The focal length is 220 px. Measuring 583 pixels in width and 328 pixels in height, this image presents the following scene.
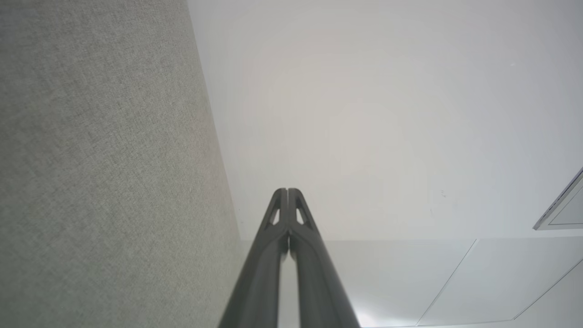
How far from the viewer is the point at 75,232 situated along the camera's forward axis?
0.13 meters

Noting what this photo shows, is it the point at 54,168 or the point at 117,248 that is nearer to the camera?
the point at 54,168

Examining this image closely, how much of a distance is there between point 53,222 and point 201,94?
249mm

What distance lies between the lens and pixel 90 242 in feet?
0.47

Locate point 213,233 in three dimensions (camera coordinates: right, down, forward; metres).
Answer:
(-0.124, 0.124, 0.356)

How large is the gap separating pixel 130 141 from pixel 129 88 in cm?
4.4

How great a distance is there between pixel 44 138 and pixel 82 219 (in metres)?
0.06

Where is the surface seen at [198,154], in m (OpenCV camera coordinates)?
(-0.127, -0.003, 0.307)

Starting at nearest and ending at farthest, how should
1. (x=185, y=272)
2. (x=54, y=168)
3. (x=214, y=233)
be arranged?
(x=54, y=168) → (x=185, y=272) → (x=214, y=233)

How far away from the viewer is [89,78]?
144mm

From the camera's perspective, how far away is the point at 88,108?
14.2 centimetres

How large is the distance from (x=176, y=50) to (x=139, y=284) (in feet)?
0.81

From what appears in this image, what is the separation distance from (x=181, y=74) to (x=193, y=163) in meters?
0.11

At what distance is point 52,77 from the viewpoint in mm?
120

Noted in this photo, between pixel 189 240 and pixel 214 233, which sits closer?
pixel 189 240

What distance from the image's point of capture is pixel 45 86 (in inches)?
4.56

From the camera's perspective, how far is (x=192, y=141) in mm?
291

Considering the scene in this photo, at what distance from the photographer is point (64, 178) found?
0.13 m

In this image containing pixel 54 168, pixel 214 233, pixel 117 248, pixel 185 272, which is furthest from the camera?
pixel 214 233

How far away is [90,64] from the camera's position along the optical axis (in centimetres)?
14.4

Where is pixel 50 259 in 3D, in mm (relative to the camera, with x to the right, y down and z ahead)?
(-136, 58, 117)

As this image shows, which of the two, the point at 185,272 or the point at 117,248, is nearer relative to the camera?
the point at 117,248

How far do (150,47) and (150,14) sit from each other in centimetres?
3.3
